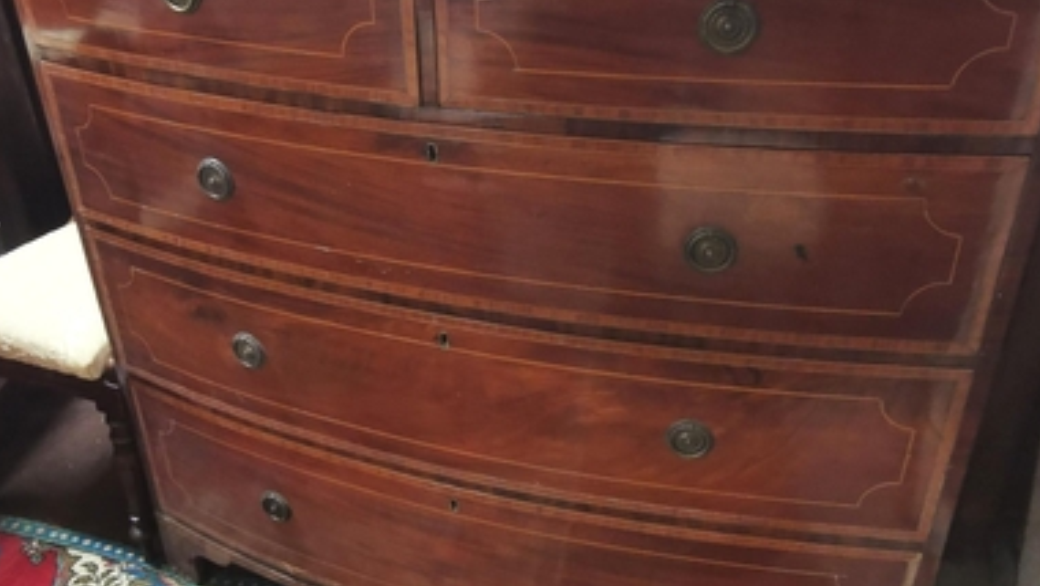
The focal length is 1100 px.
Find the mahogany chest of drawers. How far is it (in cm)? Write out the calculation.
Position in the image: (570, 201)
Opposite edges: (45, 94), (1005, 299)
Span in pixels = √((1005 - 45)² + (299 - 94)²) = 982 px
Real span ≈ 109.3 cm
Distance = focal length × real span / span in pixels = 1100 × 109.3 / 982 = 122.4 cm
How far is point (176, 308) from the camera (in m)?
1.492
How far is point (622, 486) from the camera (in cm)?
136.2
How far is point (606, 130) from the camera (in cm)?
114.3
